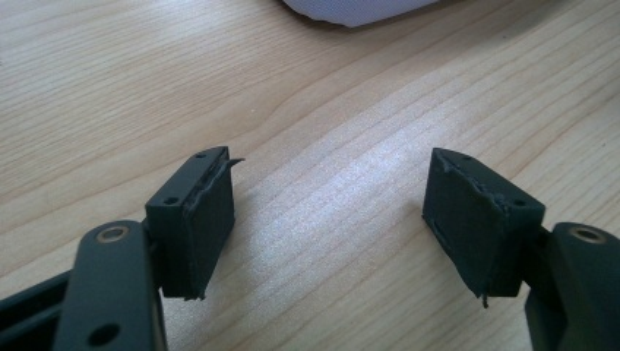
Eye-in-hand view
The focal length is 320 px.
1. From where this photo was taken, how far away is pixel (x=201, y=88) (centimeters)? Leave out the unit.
12.8
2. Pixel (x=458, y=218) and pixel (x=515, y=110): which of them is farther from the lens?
pixel (x=515, y=110)
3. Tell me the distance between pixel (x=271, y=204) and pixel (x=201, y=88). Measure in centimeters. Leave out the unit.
5.9
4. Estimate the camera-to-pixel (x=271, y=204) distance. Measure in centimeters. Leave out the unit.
10.7
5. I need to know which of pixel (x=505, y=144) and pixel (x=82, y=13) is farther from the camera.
pixel (x=82, y=13)
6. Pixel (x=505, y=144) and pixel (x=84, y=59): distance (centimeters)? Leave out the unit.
17.5
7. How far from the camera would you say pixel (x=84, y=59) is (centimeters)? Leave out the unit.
13.4
